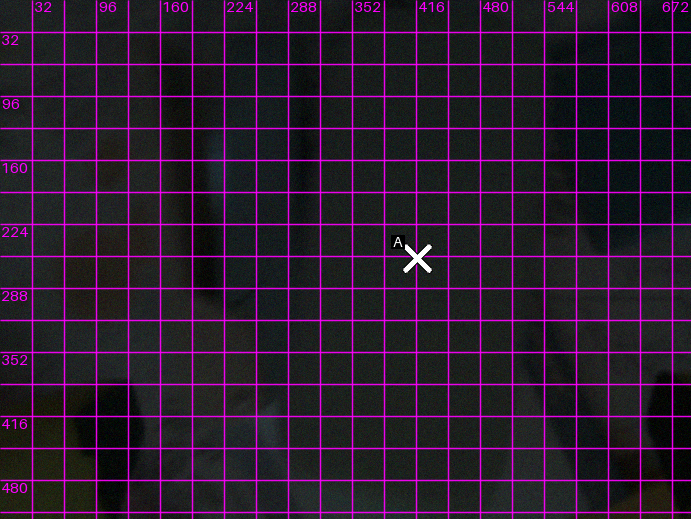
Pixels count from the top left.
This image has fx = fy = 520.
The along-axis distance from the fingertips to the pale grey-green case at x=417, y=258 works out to 71mm.
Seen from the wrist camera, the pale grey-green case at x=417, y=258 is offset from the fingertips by 9mm right.
